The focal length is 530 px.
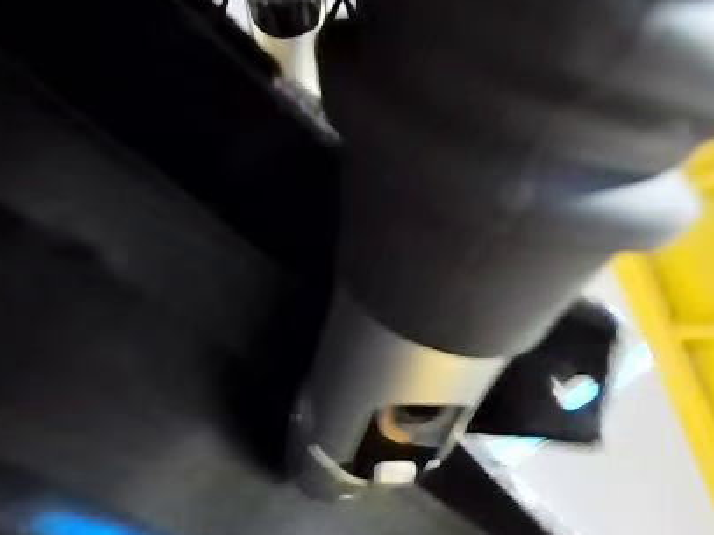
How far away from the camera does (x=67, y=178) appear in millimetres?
114

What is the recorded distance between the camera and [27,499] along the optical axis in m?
0.105

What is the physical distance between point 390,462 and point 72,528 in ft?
0.222

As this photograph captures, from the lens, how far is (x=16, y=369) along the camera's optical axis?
10.7 cm

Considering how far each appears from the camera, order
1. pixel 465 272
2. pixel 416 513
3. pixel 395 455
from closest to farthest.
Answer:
pixel 465 272 < pixel 395 455 < pixel 416 513

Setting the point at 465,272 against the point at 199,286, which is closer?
the point at 465,272

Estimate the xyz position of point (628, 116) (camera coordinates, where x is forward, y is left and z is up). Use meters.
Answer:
(0.047, -0.024, 0.014)

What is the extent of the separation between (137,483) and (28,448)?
2.2 centimetres

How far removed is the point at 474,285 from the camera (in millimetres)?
65

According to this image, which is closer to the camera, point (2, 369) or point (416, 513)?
point (2, 369)

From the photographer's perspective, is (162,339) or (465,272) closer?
(465,272)

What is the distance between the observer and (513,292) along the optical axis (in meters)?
0.065

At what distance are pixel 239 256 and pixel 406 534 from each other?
9.0 cm

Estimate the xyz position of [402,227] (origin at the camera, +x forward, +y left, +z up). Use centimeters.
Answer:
(6.5, -0.6, 0.5)

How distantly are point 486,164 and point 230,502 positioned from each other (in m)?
0.095

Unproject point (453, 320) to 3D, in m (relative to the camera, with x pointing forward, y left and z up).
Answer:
(0.070, -0.013, -0.007)

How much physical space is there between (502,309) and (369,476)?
46 millimetres

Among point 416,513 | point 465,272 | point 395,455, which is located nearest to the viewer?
point 465,272

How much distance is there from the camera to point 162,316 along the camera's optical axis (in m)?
0.119

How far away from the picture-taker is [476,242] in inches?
2.40

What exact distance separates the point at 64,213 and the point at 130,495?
0.062 metres

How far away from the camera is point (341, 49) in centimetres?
6.1

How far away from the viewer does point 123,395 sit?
0.116m
